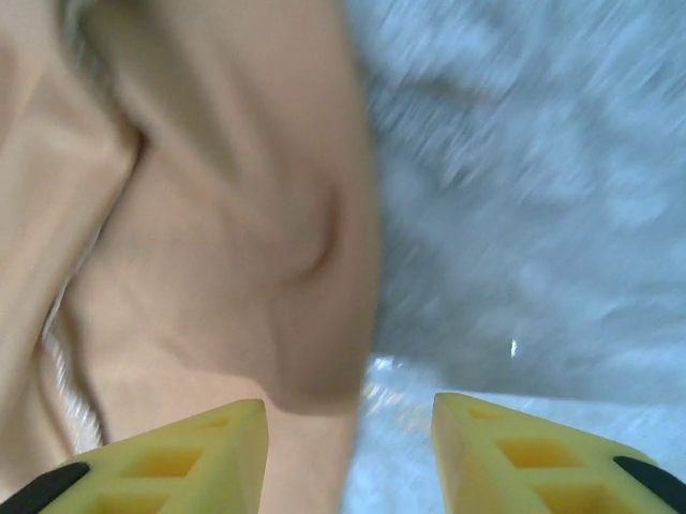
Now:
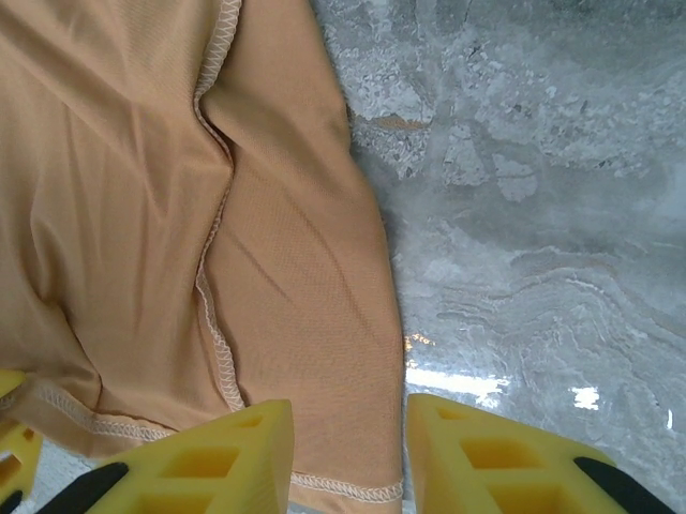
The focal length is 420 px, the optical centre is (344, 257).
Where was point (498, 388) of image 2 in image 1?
hidden
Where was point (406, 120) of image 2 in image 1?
[465, 87]
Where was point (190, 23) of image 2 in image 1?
out of view
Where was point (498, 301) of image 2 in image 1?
[575, 370]
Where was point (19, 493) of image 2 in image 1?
out of view
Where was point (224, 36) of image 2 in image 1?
out of view
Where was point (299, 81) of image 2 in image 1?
out of view
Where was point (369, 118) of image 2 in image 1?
[398, 79]
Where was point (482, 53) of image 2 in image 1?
out of view
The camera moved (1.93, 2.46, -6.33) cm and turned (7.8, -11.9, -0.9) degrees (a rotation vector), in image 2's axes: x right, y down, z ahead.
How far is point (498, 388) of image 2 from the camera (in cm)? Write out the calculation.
Same point in image 1: hidden, so can't triangulate
Depth by eye: about 14.9 cm
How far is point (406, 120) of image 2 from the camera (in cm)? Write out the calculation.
Same point in image 1: (465, 87)
Lens distortion: small
Corrected for the turn = (465, 87) rotated by (-7.8, 11.9, 0.9) degrees = (561, 142)
Disparity in x = 561 - 406 = 155 px
Pixels from centre = 561 - 344 = 217 px
Depth = (focal length * move right - pixels from centre * move ahead) / disparity = (420 * 1.93 - 217 * (-6.33)) / 155 = (810.6 - (-1373.61)) / 155 = 2184.21 / 155 = 14.1 cm
